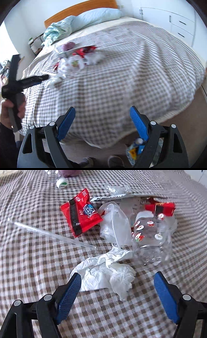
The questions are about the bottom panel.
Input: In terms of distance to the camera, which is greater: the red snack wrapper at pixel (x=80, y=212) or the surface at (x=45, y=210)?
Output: surface at (x=45, y=210)
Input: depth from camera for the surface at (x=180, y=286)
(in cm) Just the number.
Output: 18
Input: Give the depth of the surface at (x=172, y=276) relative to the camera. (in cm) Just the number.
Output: 19
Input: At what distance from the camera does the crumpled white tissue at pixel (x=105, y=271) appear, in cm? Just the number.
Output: 16
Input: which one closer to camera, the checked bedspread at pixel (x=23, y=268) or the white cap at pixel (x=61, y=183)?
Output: checked bedspread
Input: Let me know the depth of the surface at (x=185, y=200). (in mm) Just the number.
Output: 367
